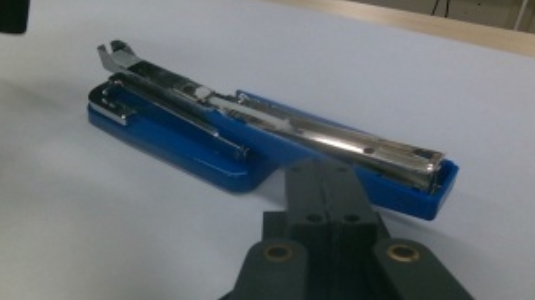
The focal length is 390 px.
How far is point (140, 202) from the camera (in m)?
0.186
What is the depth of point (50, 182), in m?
0.200
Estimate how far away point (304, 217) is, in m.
0.077
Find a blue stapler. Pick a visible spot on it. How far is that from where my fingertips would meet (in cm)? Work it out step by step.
Where the fingertips would meet: pixel (312, 189), depth: about 11.2 cm
Blue stapler: pixel (228, 136), depth: about 18.7 cm
Forward = object depth - fingertip depth = 18.7 - 11.2 = 7.5 cm
Right of the fingertips: about -3.5 cm
Down from the fingertips: about -2.1 cm
Total distance = sqrt(forward^2 + right^2 + down^2) = sqrt(7.5^2 + (-3.5)^2 + (-2.1)^2) = 8.5 cm
